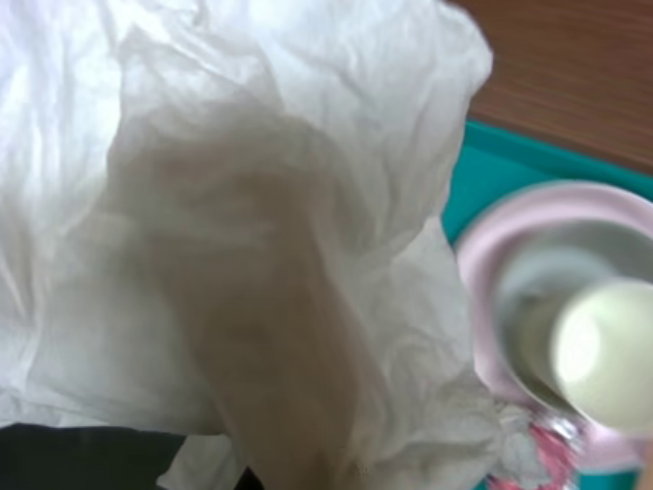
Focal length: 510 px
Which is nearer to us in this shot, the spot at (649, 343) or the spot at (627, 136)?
The spot at (649, 343)
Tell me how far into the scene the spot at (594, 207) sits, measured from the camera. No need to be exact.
Approx. 345 mm
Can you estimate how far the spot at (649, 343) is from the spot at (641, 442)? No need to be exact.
Approx. 108 mm
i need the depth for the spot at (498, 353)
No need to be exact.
Approx. 335 mm
